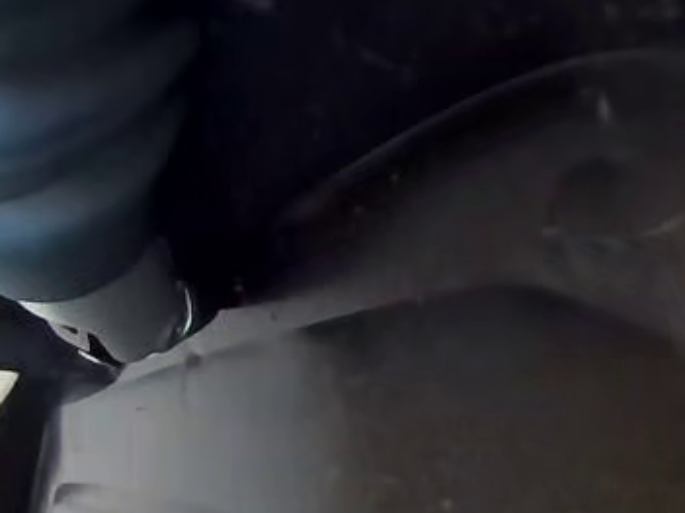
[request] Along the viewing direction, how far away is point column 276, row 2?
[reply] 0.097 m
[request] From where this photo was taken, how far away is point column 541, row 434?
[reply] 0.107 m
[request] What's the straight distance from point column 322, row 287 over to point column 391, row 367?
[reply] 0.021 m
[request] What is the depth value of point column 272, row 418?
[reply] 0.136 m
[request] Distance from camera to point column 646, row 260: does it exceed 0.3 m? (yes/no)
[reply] no
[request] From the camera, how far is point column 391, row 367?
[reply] 0.123 m
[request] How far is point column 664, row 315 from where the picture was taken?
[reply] 0.102 m
